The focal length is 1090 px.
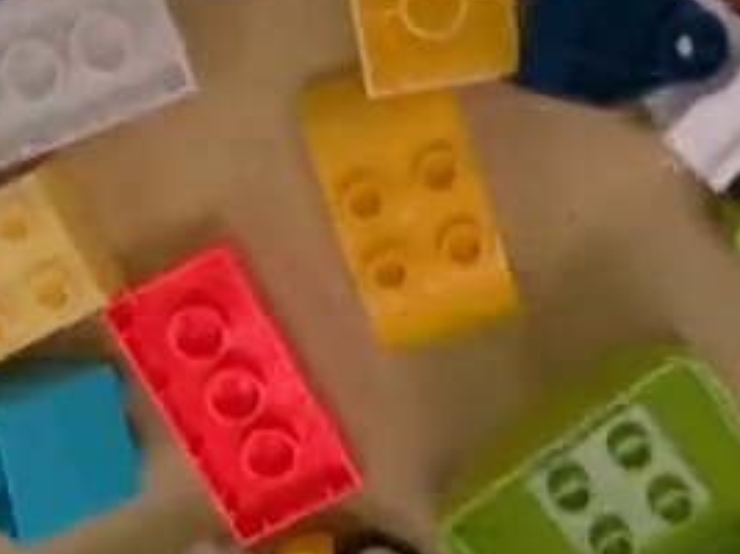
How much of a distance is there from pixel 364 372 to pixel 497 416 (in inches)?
1.32

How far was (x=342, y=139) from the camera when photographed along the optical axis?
0.227 m

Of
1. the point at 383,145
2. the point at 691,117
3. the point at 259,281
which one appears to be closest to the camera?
the point at 691,117

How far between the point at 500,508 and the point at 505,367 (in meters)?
0.035

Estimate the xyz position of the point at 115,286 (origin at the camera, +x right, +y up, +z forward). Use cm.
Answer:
(-5.6, -0.2, 24.3)

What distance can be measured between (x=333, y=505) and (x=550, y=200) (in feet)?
0.296

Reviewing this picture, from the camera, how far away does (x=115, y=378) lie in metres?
0.247

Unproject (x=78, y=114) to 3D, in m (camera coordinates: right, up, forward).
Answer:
(-0.062, 0.035, 0.233)

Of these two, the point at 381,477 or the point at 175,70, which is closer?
the point at 175,70

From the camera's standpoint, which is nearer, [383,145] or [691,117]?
[691,117]

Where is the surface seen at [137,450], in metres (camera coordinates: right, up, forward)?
(-0.055, -0.041, 0.263)

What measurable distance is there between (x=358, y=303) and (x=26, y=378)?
76 millimetres

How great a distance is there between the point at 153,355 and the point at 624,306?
0.356 ft

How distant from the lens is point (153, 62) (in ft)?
0.755

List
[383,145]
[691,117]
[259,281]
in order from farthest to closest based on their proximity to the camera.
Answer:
[259,281] → [383,145] → [691,117]

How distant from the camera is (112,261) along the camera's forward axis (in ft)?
0.809

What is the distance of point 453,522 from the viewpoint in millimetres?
220

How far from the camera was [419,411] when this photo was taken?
0.259 m

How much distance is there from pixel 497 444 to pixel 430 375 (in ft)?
0.075

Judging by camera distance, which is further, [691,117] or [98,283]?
[98,283]

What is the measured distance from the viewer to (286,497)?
0.834 feet

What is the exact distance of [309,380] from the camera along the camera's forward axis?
249 mm

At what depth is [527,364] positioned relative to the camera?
25.5 cm
